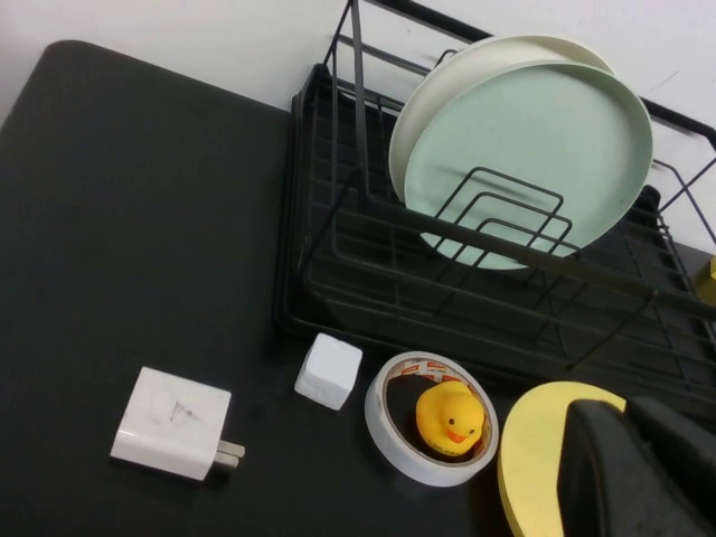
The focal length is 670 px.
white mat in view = No
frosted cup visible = No
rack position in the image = (368, 256)
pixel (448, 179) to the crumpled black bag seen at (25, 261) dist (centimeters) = Can't see any crumpled black bag
